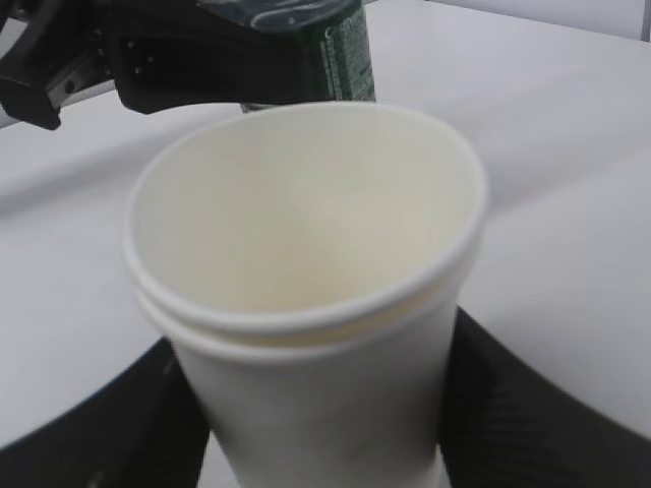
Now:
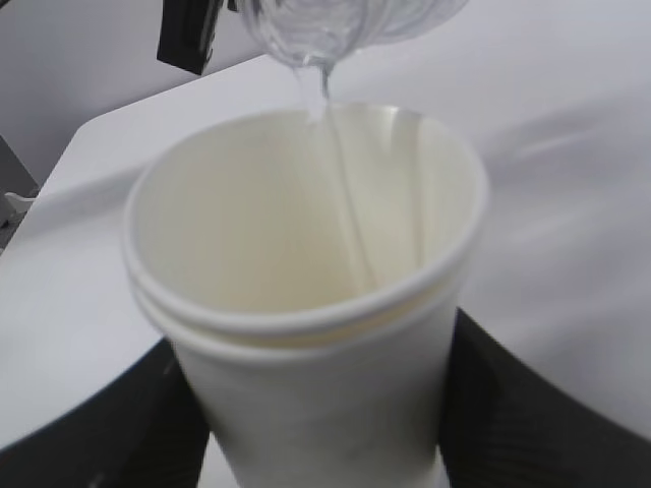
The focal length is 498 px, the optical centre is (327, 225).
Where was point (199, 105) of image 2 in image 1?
[99, 120]
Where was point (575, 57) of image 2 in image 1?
[449, 73]
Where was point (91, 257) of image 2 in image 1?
out of view
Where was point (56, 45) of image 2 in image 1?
out of view
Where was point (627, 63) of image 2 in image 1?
[490, 77]
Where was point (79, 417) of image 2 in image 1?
on the gripper
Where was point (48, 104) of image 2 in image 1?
out of view
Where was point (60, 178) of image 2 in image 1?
out of view
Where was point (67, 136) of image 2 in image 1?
out of view
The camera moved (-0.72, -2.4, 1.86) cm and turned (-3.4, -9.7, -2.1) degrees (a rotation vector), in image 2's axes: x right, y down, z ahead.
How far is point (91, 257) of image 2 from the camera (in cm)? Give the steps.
Same point in image 1: out of view, so can't triangulate
Estimated depth ≈ 37.4 cm
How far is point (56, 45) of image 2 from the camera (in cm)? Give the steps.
Same point in image 1: out of view, so can't triangulate
Estimated depth ≈ 64.8 cm
